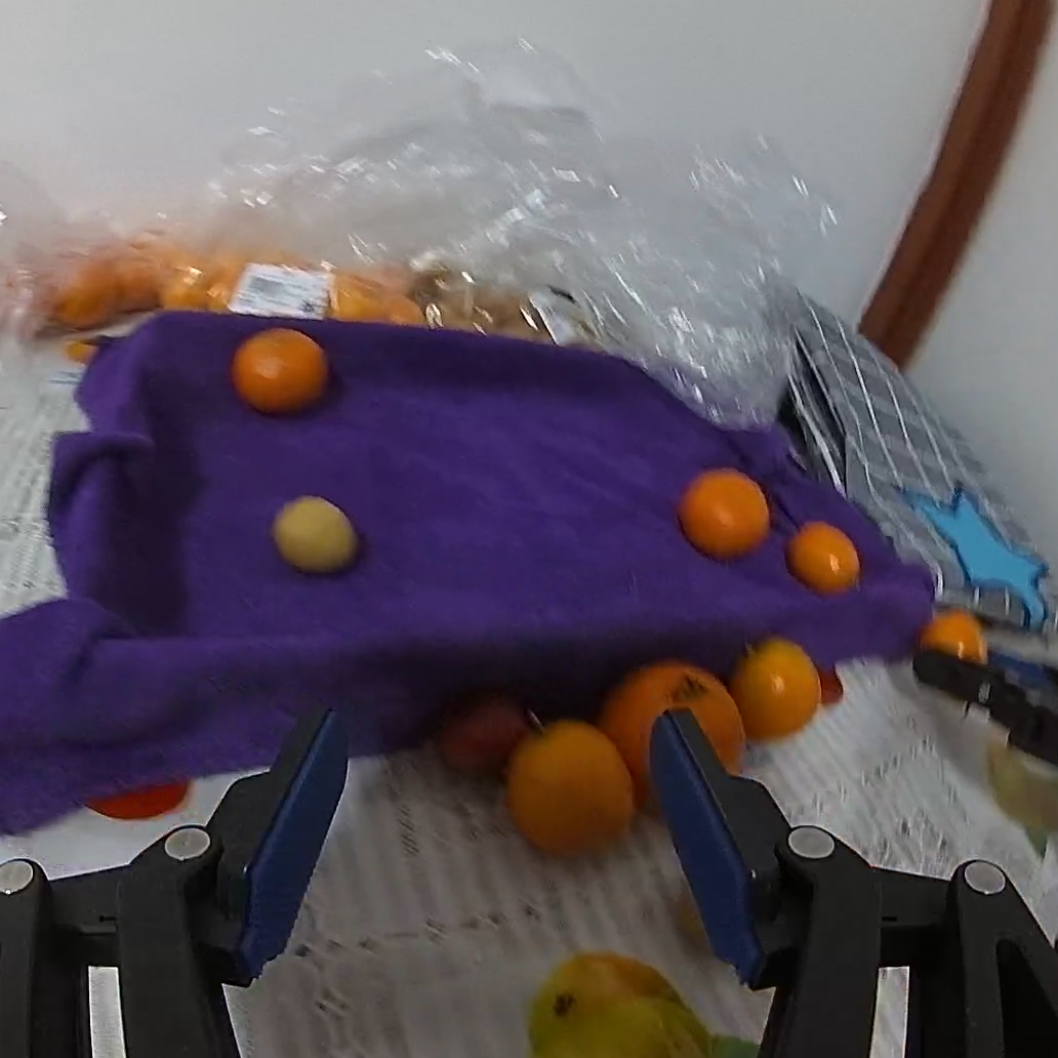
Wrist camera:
Should a rope on the small yellow-green fruit near (x=312, y=534) be pulled leftwards to centre it in the frame?
no
As a diptych made by cutting this image in two, which panel omits the small yellow-green fruit near (x=312, y=534), right or left?
right
